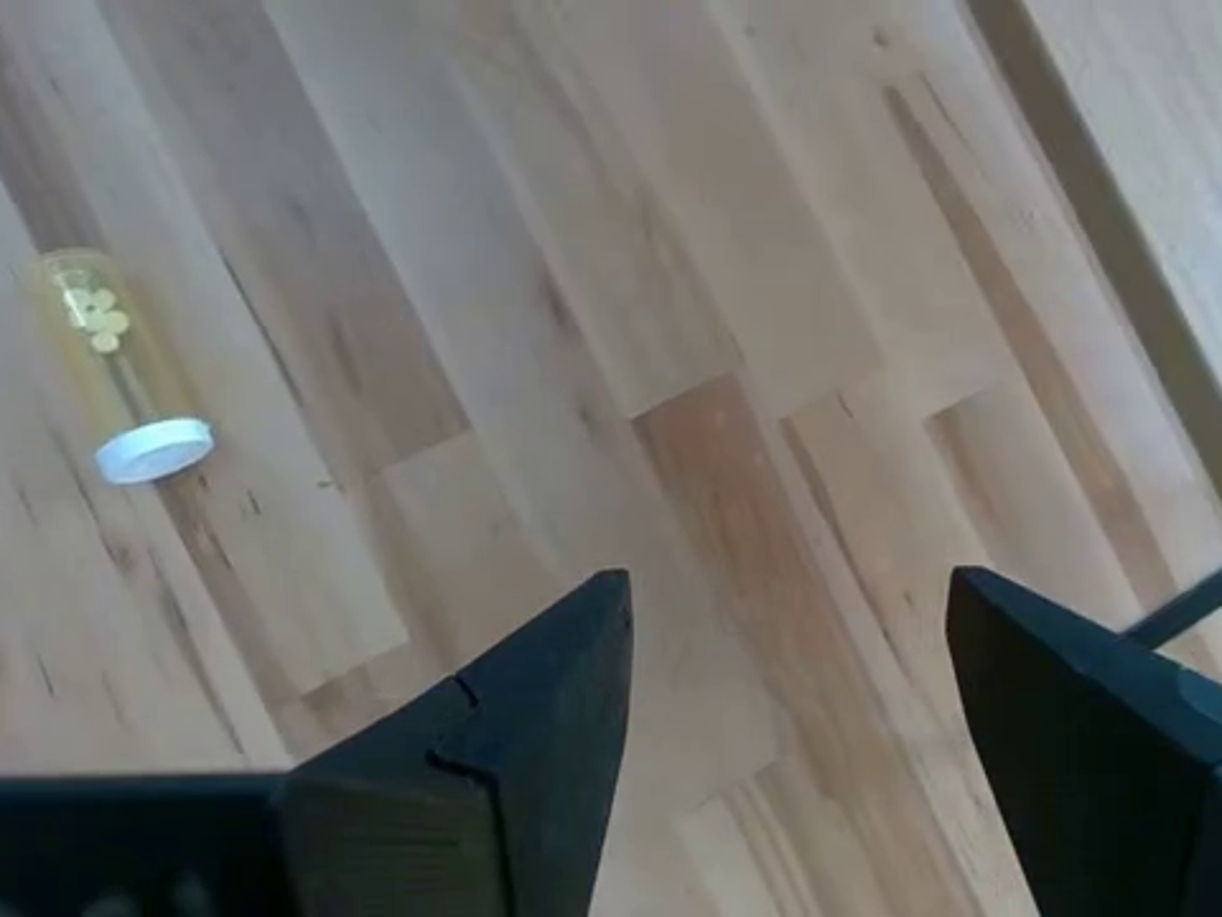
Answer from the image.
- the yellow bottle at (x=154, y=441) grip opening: 0.027 m
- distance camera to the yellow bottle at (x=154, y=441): 0.220 m
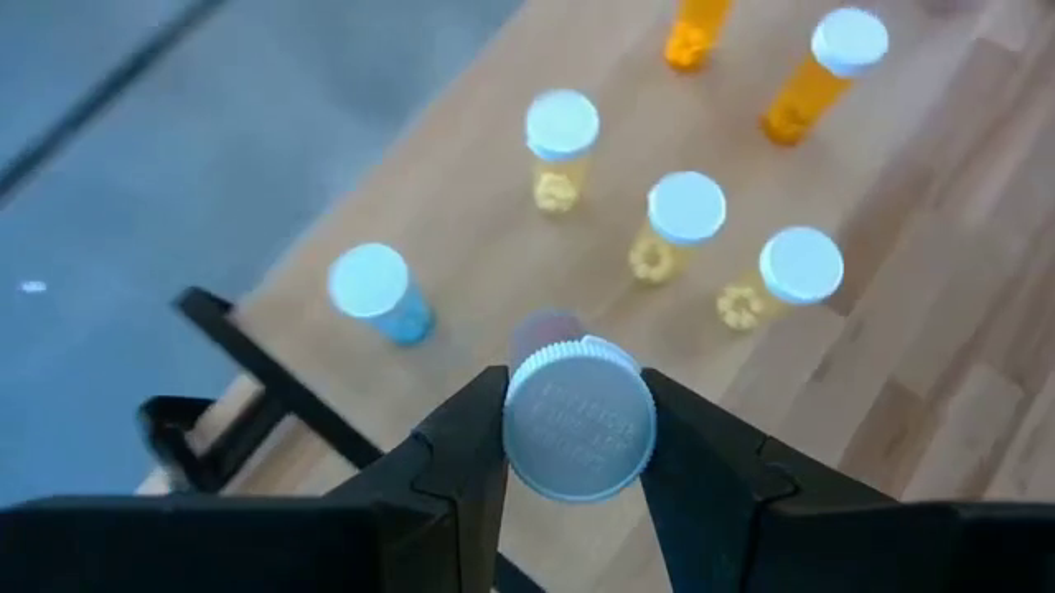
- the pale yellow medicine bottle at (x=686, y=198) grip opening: 0.022 m
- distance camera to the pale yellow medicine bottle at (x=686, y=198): 0.186 m
